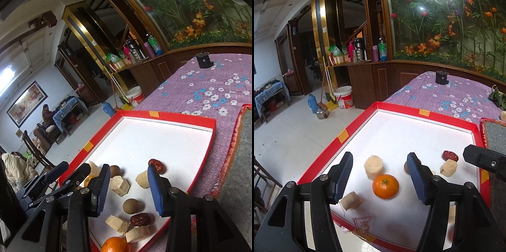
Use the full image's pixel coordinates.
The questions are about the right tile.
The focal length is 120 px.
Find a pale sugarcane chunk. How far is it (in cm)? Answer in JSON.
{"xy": [374, 169], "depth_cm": 14.9}
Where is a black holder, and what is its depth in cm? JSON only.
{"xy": [441, 77], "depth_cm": 49.5}
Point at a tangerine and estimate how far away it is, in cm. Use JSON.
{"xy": [385, 186], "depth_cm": 12.9}
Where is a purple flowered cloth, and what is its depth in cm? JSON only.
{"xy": [449, 97], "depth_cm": 39.9}
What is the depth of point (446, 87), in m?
0.487
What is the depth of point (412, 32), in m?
1.077
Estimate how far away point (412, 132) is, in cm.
24.4
